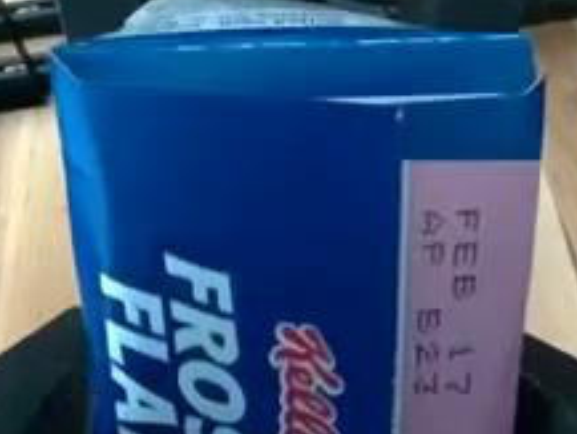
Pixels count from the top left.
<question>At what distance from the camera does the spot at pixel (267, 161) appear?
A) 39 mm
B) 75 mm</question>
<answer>B) 75 mm</answer>
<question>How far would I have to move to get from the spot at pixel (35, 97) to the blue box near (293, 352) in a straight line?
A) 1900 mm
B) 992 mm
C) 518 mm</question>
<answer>C) 518 mm</answer>
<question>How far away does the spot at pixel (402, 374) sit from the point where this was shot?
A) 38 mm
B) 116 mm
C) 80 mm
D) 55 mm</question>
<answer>C) 80 mm</answer>
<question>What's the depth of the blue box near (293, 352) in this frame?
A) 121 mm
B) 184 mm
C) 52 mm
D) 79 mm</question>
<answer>D) 79 mm</answer>
